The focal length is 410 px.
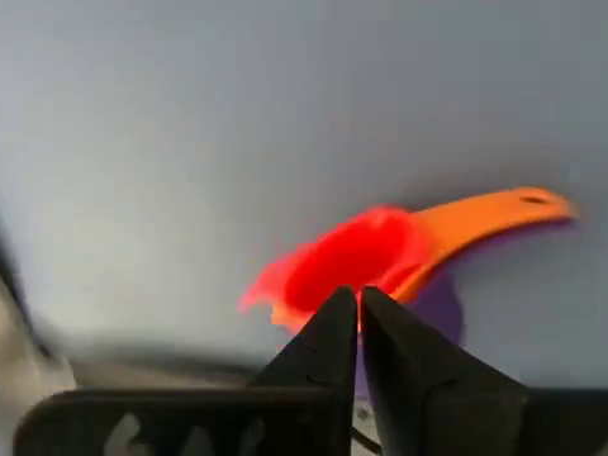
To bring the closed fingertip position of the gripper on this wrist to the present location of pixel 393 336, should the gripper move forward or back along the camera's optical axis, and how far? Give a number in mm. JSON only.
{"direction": "back", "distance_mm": 34}

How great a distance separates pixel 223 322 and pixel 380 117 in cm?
18.8

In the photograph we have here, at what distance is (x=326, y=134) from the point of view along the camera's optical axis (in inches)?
8.41

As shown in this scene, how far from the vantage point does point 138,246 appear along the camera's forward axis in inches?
11.57

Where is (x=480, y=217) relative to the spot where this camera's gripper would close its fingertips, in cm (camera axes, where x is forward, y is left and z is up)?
(7.1, -6.5, 2.5)

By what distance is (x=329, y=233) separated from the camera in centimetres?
21.7

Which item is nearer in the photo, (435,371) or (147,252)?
(435,371)

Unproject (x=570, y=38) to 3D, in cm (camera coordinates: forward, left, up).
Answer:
(16.1, -10.8, 7.7)

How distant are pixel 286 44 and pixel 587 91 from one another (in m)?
0.14

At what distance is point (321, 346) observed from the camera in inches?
2.78

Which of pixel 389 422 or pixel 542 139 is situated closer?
pixel 389 422

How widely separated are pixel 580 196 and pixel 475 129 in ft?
0.19

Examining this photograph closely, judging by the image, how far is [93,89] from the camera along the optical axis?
248mm

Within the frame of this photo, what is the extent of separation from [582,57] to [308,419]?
0.626 feet

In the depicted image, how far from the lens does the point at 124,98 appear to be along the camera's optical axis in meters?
0.24

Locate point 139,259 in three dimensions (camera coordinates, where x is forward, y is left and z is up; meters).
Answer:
(0.300, 0.118, -0.022)

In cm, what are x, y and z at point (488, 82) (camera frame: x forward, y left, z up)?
(17.8, -8.2, 6.4)

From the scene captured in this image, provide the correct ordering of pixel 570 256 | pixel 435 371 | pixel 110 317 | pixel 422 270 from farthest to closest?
1. pixel 110 317
2. pixel 570 256
3. pixel 422 270
4. pixel 435 371

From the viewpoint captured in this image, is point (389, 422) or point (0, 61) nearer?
point (389, 422)

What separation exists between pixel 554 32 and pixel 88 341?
399 mm

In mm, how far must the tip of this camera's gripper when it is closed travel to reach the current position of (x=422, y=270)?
61

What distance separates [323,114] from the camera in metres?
0.21

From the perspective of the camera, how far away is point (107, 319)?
345mm

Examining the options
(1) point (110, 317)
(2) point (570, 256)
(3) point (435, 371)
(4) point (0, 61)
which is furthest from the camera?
(1) point (110, 317)

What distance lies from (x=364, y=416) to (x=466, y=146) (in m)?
0.19

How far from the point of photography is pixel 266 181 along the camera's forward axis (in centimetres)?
23.8

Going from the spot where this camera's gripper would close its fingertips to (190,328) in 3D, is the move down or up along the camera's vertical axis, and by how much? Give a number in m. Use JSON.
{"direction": "down", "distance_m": 0.057}
